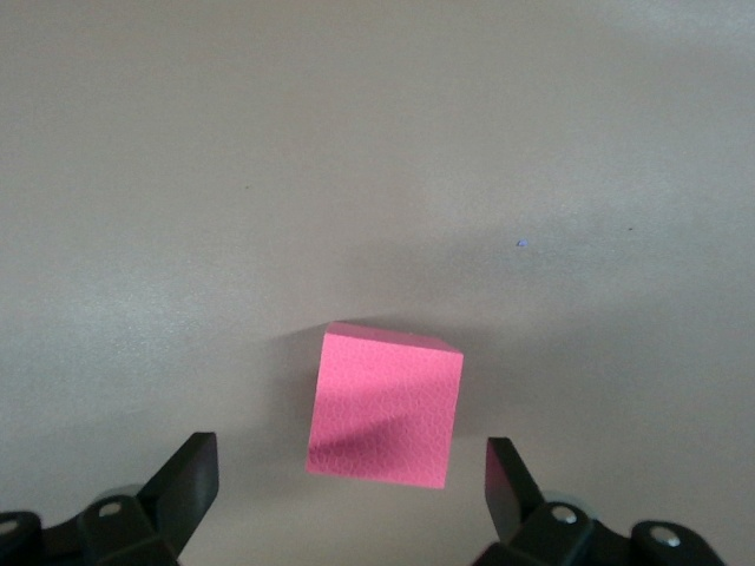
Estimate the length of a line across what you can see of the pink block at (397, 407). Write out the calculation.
True size ≈ 5.8 cm
Opposite edges: (316, 396), (453, 415)
Size in the image = √((453 - 316)² + (415 - 396)²) = 138 px
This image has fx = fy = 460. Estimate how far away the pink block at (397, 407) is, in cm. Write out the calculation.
Distance from the camera = focal length · true size / size in the image = 460 · 5.8 / 138 = 19.3 cm
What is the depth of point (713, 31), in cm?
26.8
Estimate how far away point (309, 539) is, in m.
0.249
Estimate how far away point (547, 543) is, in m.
0.095
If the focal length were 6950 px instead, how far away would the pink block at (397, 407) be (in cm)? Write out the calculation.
Distance from the camera = focal length · true size / size in the image = 6950 · 5.8 / 138 = 292.1 cm
